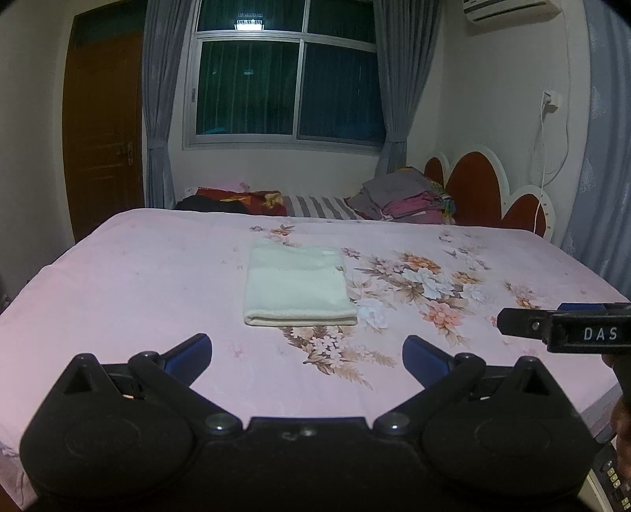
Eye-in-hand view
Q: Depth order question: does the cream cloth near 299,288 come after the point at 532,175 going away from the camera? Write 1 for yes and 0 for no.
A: 0
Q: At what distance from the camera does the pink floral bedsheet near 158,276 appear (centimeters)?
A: From where the picture was taken, the pink floral bedsheet near 158,276 is about 54.0 cm away.
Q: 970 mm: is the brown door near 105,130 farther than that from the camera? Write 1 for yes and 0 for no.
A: 1
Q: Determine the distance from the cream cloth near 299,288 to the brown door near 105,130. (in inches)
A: Taking depth into account, the cream cloth near 299,288 and the brown door near 105,130 are 94.1 in apart.
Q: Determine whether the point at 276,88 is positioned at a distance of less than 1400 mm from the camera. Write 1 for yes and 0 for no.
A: 0
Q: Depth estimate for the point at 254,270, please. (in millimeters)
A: The range from the camera to the point at 254,270 is 552 mm.
